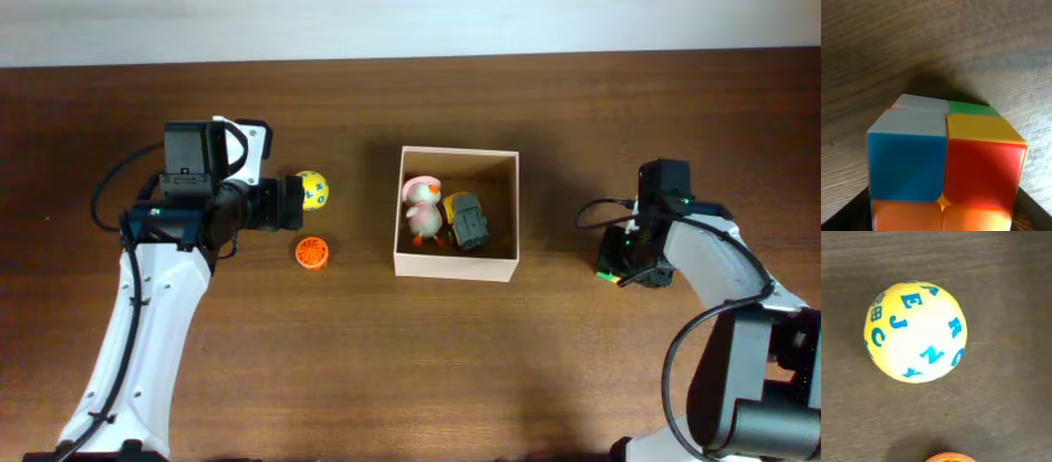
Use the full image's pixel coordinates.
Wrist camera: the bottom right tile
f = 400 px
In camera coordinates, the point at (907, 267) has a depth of 30.8 cm.
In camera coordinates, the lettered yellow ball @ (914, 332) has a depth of 23.2 cm.
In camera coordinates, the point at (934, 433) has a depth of 28.3 cm.
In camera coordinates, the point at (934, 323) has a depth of 23.5 cm.
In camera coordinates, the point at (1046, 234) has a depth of 32.8 cm.
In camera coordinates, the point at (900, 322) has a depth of 23.2 cm.
